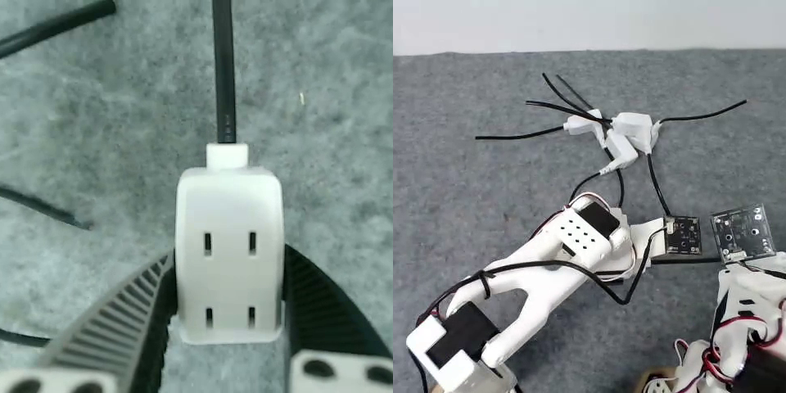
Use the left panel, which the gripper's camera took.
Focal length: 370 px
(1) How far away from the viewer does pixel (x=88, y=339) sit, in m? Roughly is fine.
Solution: 0.09 metres
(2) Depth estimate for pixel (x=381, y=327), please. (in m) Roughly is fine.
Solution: 0.17 metres
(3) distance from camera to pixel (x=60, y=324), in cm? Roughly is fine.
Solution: 18 centimetres
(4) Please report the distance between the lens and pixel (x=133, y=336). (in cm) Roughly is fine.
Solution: 9 centimetres
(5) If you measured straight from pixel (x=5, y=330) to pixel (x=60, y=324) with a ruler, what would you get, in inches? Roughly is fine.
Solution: 1 inch
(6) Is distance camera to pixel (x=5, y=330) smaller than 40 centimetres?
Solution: Yep
